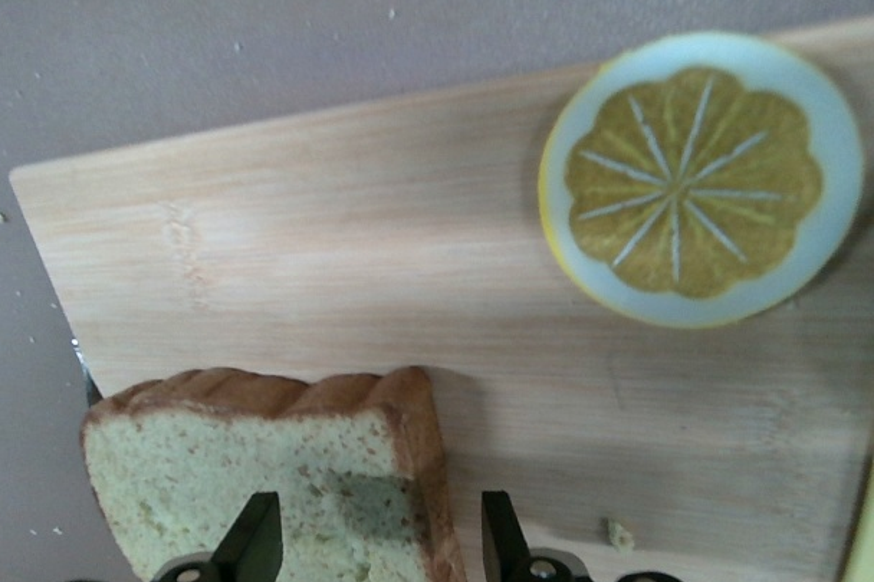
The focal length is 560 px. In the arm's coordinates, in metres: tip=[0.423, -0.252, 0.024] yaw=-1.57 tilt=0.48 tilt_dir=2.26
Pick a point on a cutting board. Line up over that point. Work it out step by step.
Cutting board: pixel (361, 237)
Where the gripper would land: (380, 515)
Gap right in the picture ≈ -0.009 m
Gap up in the picture ≈ 0.080 m
Picture right, in the arm's axes = (cos(yaw), sin(yaw)) = (cos(-1.57), sin(-1.57)) = (0.001, -1.000)
Picture up, in the arm's axes = (-sin(yaw), cos(yaw)) = (1.000, 0.001)
Move = gap right · picture right + gap up · picture up = -0.009 · (0.001, -1.000) + 0.080 · (1.000, 0.001) = (0.080, 0.009) m
New position = tip + move = (0.423, -0.252) + (0.080, 0.009) = (0.503, -0.243) m
Distance to move = √(0.080² + 0.009²) = 0.081 m
Lined up before the move (within 0.02 m)? 0.081 ≥ 0.02, so no
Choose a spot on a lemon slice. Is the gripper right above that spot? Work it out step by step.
Lemon slice: pixel (703, 173)
Where the gripper would land: (380, 515)
Gap right in the picture ≈ 0.069 m
Gap up in the picture ≈ 0.102 m
Picture right, in the arm's axes = (cos(yaw), sin(yaw)) = (cos(-1.57), sin(-1.57)) = (0.001, -1.000)
Picture up, in the arm's axes = (-sin(yaw), cos(yaw)) = (1.000, 0.001)
Move = gap right · picture right + gap up · picture up = 0.069 · (0.001, -1.000) + 0.102 · (1.000, 0.001) = (0.102, -0.069) m
New position = tip + move = (0.423, -0.252) + (0.102, -0.069) = (0.525, -0.321) m
Distance to move = √(0.102² + (-0.069)²) = 0.123 m
Lined up (within 0.02 m)? 0.123 ≥ 0.02, so no
